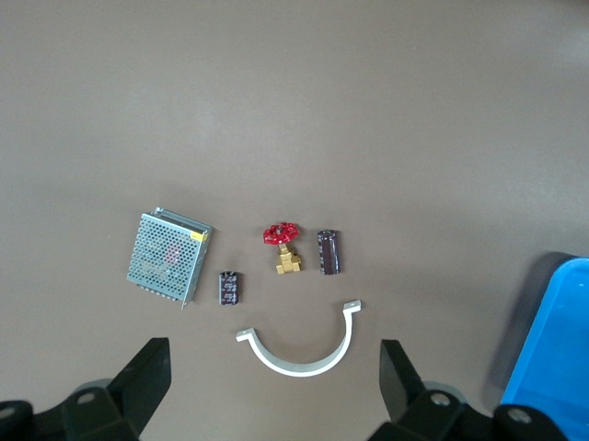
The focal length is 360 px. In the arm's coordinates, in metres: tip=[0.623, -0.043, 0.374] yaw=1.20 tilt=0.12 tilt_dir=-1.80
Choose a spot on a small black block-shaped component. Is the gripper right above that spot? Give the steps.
Small black block-shaped component: pixel (228, 288)
Spot straight below the gripper: (320, 241)
Offset right in the picture ≈ -0.139 m
Offset up in the picture ≈ -0.070 m
Picture right, in the arm's axes = (cos(yaw), sin(yaw)) = (cos(1.20), sin(1.20)) = (0.362, 0.932)
Picture up, in the arm's axes = (-sin(yaw), cos(yaw)) = (-0.932, 0.362)
Move = offset right * picture right + offset up * picture up = -0.139 * (0.362, 0.932) + (-0.070) * (-0.932, 0.362) = (0.015, -0.155) m
Goal = tip + move = (0.623, -0.043) + (0.015, -0.155) = (0.638, -0.198) m
Distance to move = sqrt(0.015^2 + (-0.155)^2) = 0.156 m
Lined up (within 0.02 m)? 0.156 >= 0.02, so no
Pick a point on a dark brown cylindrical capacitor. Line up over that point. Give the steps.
Dark brown cylindrical capacitor: pixel (329, 251)
Spot straight below the gripper: (320, 241)
Offset right in the picture ≈ 0.012 m
Offset up in the picture ≈ -0.014 m
Picture right, in the arm's axes = (cos(yaw), sin(yaw)) = (cos(1.20), sin(1.20)) = (0.362, 0.932)
Picture up, in the arm's axes = (-sin(yaw), cos(yaw)) = (-0.932, 0.362)
Move = offset right * picture right + offset up * picture up = 0.012 * (0.362, 0.932) + (-0.014) * (-0.932, 0.362) = (0.017, 0.006) m
Goal = tip + move = (0.623, -0.043) + (0.017, 0.006) = (0.640, -0.037) m
Distance to move = sqrt(0.017^2 + 0.006^2) = 0.018 m
Already lined up (within 0.02 m)? 0.018 < 0.02, so yes
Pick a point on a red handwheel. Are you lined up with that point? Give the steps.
Red handwheel: pixel (280, 233)
Spot straight below the gripper: (320, 241)
Offset right in the picture ≈ -0.057 m
Offset up in the picture ≈ 0.013 m
Picture right, in the arm's axes = (cos(yaw), sin(yaw)) = (cos(1.20), sin(1.20)) = (0.362, 0.932)
Picture up, in the arm's axes = (-sin(yaw), cos(yaw)) = (-0.932, 0.362)
Move = offset right * picture right + offset up * picture up = -0.057 * (0.362, 0.932) + 0.013 * (-0.932, 0.362) = (-0.033, -0.048) m
Goal = tip + move = (0.623, -0.043) + (-0.033, -0.048) = (0.590, -0.091) m
Distance to move = sqrt((-0.033)^2 + (-0.048)^2) = 0.058 m
Lined up (within 0.02 m)? 0.058 >= 0.02, so no
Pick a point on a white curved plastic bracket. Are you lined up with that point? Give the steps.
White curved plastic bracket: pixel (299, 370)
Spot straight below the gripper: (320, 241)
Offset right in the picture ≈ -0.037 m
Offset up in the picture ≈ -0.205 m
Picture right, in the arm's axes = (cos(yaw), sin(yaw)) = (cos(1.20), sin(1.20)) = (0.362, 0.932)
Picture up, in the arm's axes = (-sin(yaw), cos(yaw)) = (-0.932, 0.362)
Move = offset right * picture right + offset up * picture up = -0.037 * (0.362, 0.932) + (-0.205) * (-0.932, 0.362) = (0.178, -0.109) m
Goal = tip + move = (0.623, -0.043) + (0.178, -0.109) = (0.801, -0.152) m
Distance to move = sqrt(0.178^2 + (-0.109)^2) = 0.209 m
Lined up (within 0.02 m)? 0.209 >= 0.02, so no
